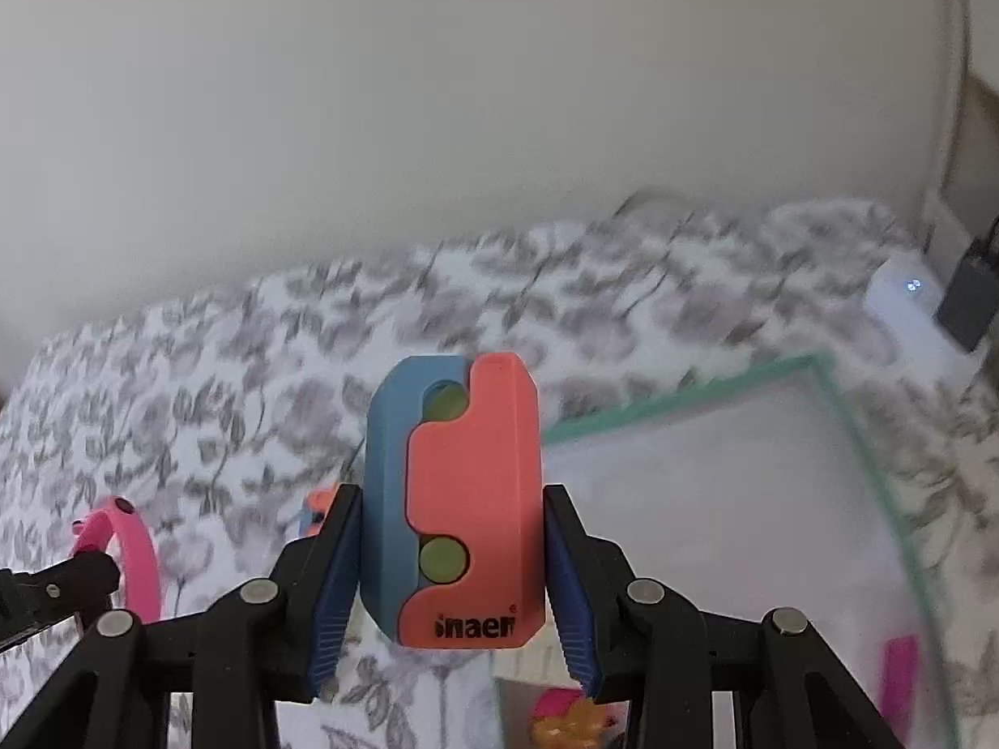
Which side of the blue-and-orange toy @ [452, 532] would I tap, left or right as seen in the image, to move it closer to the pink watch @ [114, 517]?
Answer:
right
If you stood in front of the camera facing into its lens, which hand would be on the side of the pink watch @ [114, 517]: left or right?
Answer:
right
